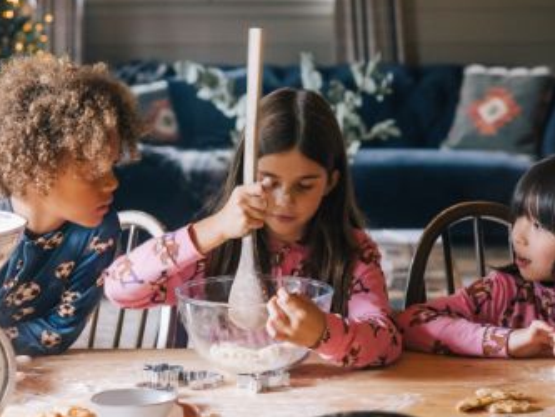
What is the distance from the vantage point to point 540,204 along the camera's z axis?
2.12 metres

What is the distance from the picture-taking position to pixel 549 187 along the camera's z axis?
83.0 inches

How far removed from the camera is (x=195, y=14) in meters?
7.01

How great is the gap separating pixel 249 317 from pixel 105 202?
0.32 m

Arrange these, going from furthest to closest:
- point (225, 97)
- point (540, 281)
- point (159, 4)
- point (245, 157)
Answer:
point (159, 4), point (225, 97), point (540, 281), point (245, 157)

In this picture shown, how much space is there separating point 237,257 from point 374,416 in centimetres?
95

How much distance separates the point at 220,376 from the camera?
6.23ft

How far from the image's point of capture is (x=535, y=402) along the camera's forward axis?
1.81 metres

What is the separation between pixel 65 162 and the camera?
2.00 metres

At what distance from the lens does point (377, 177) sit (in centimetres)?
590

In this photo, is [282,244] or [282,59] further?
[282,59]

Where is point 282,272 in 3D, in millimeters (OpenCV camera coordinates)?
(7, 89, 2144)

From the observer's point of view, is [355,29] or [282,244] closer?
[282,244]

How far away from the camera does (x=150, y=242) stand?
208 cm

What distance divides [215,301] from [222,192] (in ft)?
0.93

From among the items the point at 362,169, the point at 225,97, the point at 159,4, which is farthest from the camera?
the point at 159,4

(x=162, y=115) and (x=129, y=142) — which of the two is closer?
(x=129, y=142)

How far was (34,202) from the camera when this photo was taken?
6.79 feet

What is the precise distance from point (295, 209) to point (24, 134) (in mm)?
400

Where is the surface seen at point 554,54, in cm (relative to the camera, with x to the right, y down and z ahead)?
(127, -71, 704)

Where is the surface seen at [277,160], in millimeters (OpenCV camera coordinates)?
(0, -66, 2132)

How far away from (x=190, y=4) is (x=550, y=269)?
5033 mm

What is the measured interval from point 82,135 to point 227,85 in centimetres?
261
